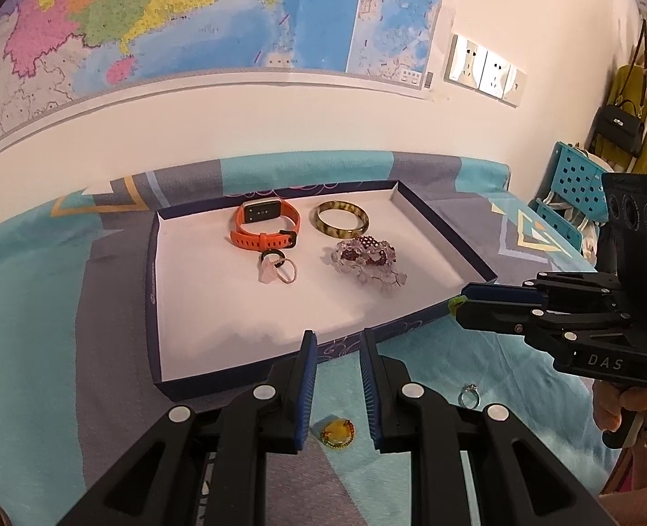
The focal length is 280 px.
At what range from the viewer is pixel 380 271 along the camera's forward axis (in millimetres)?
262

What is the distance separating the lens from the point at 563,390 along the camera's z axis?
0.571ft

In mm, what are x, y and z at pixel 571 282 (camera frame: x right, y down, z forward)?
(178, 14, 144)

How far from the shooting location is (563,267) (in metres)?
0.32

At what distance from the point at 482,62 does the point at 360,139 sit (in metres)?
0.28

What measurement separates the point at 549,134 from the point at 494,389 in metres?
0.79

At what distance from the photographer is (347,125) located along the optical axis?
359 mm

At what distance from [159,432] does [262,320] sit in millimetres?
152

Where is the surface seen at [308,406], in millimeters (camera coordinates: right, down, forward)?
(-5, 45, 80)

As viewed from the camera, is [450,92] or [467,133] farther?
[467,133]

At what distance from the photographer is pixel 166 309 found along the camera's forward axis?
0.654ft

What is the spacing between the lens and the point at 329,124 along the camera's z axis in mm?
348

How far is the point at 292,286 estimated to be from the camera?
237mm

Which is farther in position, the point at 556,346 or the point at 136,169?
the point at 136,169

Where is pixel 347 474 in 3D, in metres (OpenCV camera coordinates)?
(0.013, 0.127, 0.134)

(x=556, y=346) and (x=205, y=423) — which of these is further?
(x=556, y=346)

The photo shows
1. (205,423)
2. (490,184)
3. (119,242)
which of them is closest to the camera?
(205,423)

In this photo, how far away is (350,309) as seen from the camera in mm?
228

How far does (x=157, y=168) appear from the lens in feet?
0.94

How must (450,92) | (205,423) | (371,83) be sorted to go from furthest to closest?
1. (450,92)
2. (371,83)
3. (205,423)

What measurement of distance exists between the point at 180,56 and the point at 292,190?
209 millimetres

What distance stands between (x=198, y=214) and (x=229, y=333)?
0.14 metres

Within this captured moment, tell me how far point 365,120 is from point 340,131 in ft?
0.14
